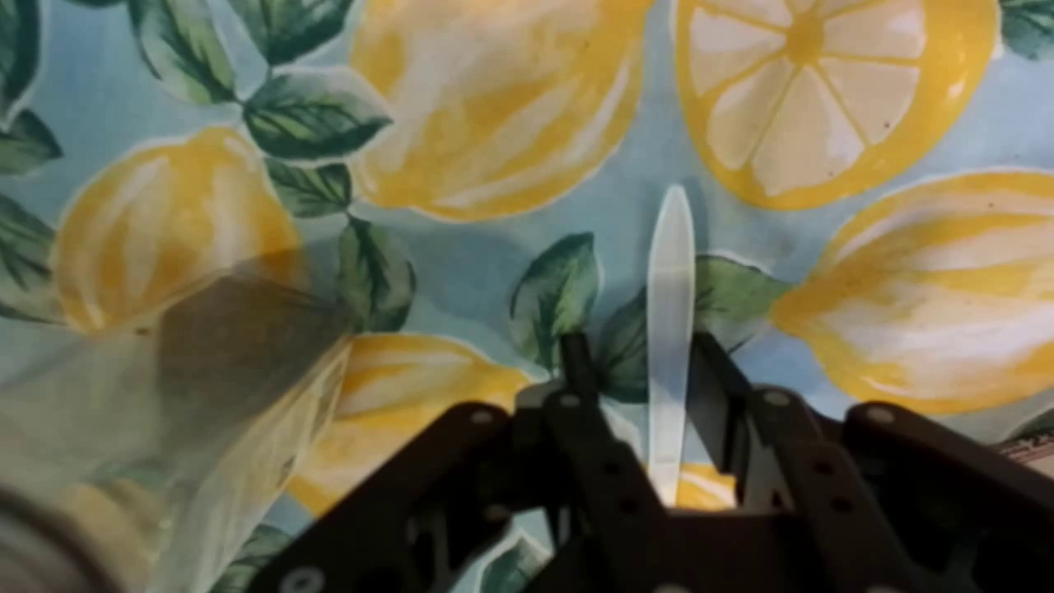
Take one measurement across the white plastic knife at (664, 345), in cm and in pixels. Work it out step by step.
True span ≈ 1.1 cm
Edges: (647, 345), (688, 345)
Span in the image = 688 − 647 = 41 px
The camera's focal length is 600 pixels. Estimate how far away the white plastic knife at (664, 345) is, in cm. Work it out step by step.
Depth = focal length × true span / span in the image = 600 × 1.1 / 41 = 16.1 cm
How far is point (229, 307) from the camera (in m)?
0.15
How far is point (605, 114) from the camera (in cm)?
15.0
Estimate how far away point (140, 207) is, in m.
0.17
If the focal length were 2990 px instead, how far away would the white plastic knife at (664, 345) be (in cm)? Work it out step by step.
Depth = focal length × true span / span in the image = 2990 × 1.1 / 41 = 80.2 cm
